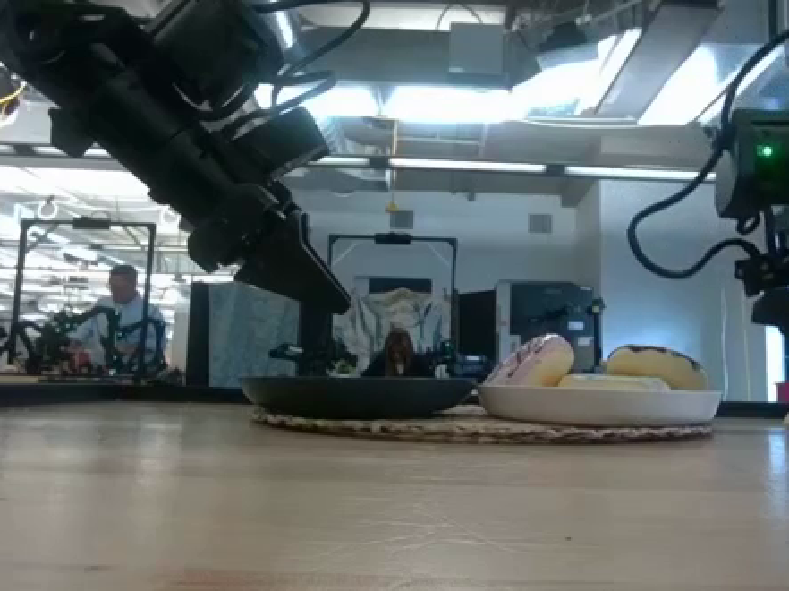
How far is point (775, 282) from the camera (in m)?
0.45
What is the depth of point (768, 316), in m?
0.39
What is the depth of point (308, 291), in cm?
40.2
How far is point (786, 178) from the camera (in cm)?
39.8
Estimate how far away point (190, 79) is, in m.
0.38
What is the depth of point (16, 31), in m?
0.35
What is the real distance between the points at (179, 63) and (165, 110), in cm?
3.0
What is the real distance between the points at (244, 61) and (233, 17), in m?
0.03
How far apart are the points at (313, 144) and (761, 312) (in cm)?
32.1
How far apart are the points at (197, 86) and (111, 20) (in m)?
0.06
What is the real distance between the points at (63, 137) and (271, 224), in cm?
14.1
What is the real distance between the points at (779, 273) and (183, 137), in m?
0.44
